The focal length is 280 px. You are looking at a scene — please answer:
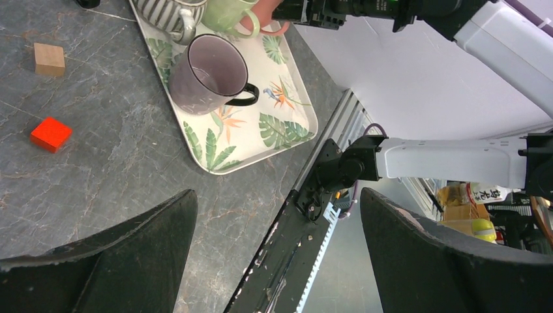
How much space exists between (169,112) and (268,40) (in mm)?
288

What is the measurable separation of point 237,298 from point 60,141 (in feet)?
0.98

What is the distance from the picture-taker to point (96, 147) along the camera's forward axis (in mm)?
335

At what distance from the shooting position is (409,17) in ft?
1.15

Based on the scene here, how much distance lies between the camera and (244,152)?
0.47 metres

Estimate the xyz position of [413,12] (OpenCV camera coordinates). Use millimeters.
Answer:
(161, -176, 339)

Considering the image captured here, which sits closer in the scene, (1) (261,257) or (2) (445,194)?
(1) (261,257)

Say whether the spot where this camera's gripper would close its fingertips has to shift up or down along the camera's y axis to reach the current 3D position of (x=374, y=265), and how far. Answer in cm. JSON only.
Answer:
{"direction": "down", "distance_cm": 3.0}

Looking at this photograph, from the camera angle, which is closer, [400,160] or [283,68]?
[400,160]

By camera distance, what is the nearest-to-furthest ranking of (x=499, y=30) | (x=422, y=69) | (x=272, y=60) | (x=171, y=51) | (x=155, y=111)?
(x=499, y=30), (x=155, y=111), (x=171, y=51), (x=272, y=60), (x=422, y=69)

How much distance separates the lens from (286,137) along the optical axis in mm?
553

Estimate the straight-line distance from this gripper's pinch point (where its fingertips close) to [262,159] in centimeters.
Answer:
35.5

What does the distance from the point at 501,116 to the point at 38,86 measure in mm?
866

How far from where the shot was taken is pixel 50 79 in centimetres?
32.1

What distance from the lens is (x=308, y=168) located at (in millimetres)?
573

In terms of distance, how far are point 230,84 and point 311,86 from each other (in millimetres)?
288

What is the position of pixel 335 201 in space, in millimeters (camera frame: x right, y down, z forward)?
(117, 96, 607)

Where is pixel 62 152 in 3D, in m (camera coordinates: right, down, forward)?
(-0.244, -0.005, 0.311)

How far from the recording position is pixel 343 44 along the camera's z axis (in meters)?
0.69

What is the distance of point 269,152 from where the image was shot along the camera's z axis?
0.51 meters

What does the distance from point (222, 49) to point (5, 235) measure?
317mm

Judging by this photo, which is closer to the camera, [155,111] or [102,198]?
[102,198]

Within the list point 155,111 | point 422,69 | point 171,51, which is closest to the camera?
point 155,111

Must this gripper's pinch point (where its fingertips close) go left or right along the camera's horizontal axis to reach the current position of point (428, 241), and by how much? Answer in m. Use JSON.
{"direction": "right", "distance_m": 0.044}

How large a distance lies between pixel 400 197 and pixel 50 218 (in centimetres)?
78.1

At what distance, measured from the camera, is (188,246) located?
5.32 inches

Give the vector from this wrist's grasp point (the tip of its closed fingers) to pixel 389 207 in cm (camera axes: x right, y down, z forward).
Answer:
(4.5, 0.1, -3.8)
